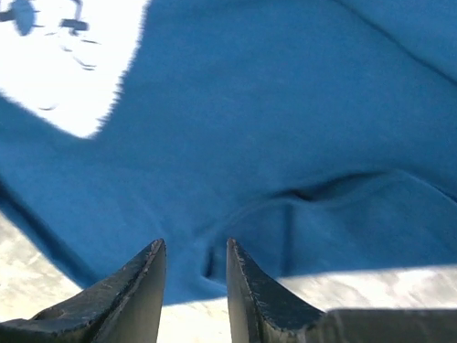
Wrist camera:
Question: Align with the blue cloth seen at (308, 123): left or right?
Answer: right

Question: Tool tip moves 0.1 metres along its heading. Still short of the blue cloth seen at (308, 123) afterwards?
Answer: No.

